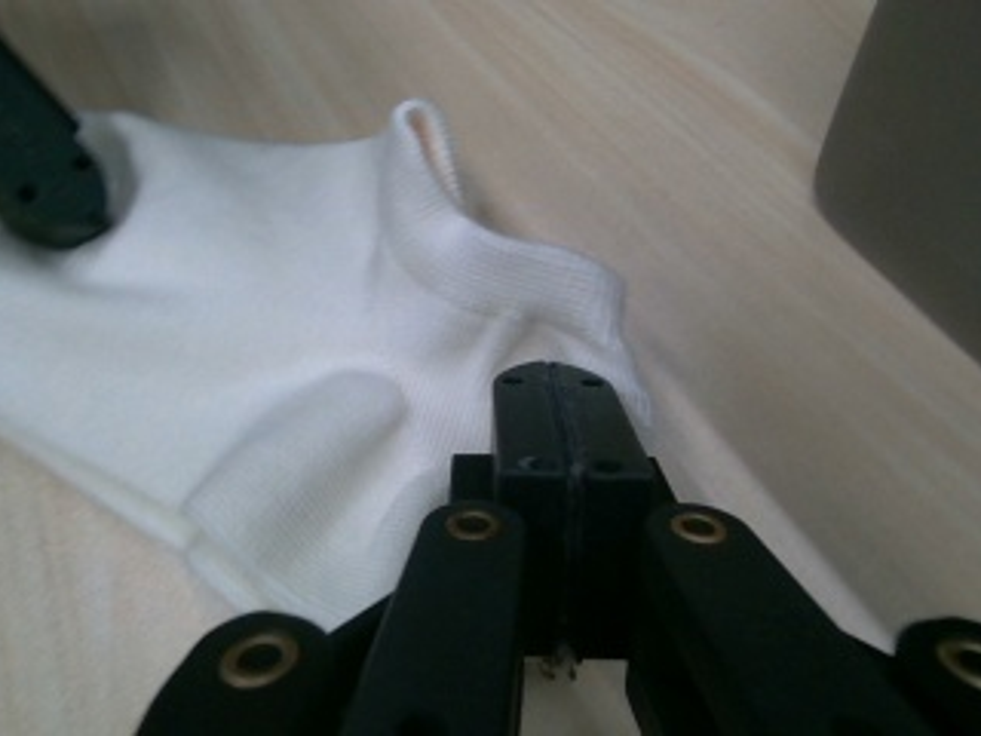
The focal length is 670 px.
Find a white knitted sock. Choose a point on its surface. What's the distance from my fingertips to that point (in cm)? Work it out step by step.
Where the fingertips would meet: at (532, 419), depth ≈ 11.2 cm
White knitted sock: at (240, 360), depth ≈ 10.6 cm
Ahead = object depth - fingertip depth = 10.6 - 11.2 = -0.6 cm
Right of the fingertips ≈ -4.7 cm
Down from the fingertips ≈ -1.0 cm
Distance = sqrt(ahead^2 + right^2 + down^2) = sqrt((-0.6)^2 + (-4.7)^2 + (-1.0)^2) = 4.8 cm
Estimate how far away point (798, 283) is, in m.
0.128
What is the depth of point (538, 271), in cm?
9.8
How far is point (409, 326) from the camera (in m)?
0.103
